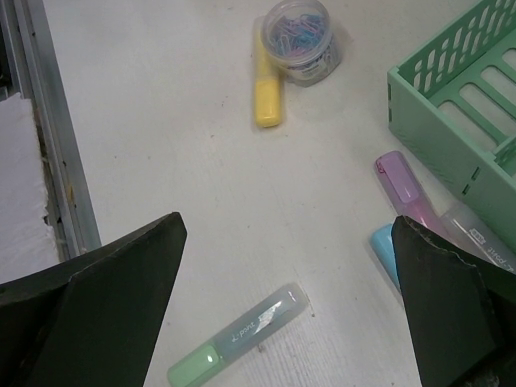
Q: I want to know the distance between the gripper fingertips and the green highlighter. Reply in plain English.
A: The gap is 18.0 centimetres.
